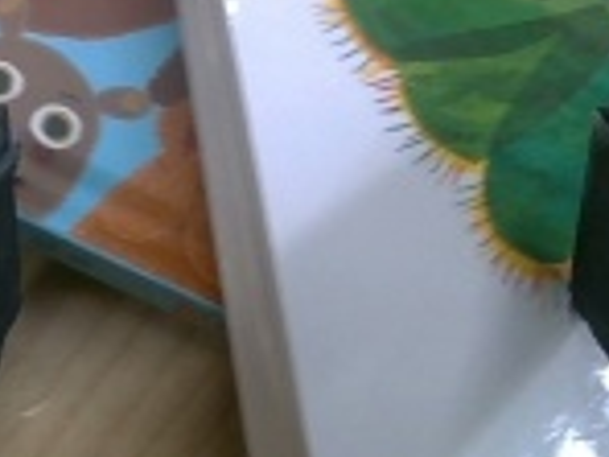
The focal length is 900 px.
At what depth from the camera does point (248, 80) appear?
9.2 cm

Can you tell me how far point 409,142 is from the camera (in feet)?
0.315

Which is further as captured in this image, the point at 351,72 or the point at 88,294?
the point at 88,294

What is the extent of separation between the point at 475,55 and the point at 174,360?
2.43 inches

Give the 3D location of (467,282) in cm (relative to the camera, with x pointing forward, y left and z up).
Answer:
(9.4, -1.6, -0.5)

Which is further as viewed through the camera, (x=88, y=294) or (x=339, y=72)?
(x=88, y=294)

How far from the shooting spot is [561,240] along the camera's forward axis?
0.100 metres

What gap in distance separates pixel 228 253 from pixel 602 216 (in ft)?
0.134

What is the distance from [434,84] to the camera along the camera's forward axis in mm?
100

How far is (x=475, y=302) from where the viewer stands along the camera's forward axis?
3.67 inches

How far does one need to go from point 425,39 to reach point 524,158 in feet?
0.056

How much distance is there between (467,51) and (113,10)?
0.049m

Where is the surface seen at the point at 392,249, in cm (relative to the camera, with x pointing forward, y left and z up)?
(9.2, -0.9, -0.2)

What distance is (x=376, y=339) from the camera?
0.088m

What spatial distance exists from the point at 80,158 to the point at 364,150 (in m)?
0.040

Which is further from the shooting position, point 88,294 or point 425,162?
point 88,294

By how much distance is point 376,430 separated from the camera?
0.086 m

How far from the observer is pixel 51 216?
110 mm

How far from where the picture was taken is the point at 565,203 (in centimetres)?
10.1

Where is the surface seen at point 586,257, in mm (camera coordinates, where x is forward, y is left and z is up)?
(94, -28, -3)

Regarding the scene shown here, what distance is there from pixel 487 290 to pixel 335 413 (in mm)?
21
